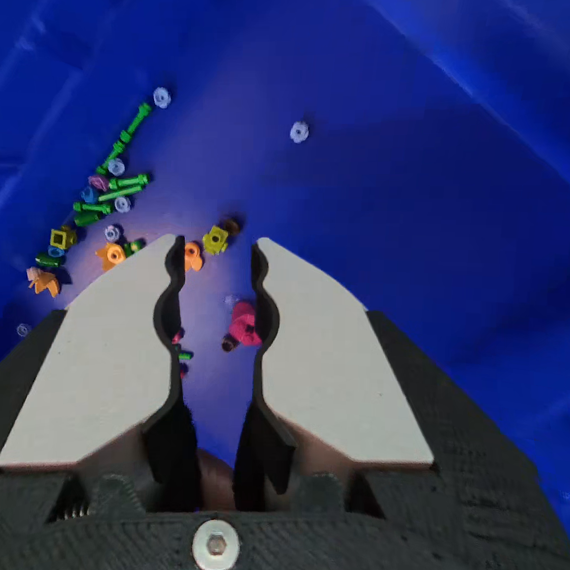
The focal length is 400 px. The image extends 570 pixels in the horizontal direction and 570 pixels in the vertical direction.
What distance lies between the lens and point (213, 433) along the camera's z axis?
0.710ft

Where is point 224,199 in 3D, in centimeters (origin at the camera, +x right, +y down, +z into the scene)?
(-3.0, -4.0, 18.1)

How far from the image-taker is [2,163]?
12.3 centimetres

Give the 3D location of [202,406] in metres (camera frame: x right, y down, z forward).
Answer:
(-0.047, 0.065, 0.212)

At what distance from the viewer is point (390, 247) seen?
0.18 metres

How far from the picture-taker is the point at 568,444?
0.14m

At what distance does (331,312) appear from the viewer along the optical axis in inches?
3.79

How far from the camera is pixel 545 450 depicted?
0.14m

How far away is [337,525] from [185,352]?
0.16m

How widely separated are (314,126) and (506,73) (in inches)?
2.61

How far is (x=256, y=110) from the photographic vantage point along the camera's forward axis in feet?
0.56

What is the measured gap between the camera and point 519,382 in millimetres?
166

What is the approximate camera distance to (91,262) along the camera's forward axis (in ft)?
0.63

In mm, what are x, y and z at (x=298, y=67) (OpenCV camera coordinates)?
(4, -90, 165)

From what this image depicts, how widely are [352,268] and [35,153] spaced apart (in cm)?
13.9
